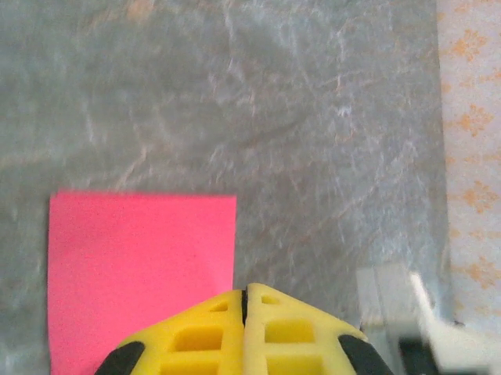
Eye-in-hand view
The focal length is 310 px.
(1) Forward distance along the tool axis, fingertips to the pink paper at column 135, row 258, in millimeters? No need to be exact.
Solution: 49
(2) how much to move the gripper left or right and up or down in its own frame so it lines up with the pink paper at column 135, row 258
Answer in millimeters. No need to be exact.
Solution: 56 left; 23 down
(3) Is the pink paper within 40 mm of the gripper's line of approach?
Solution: no
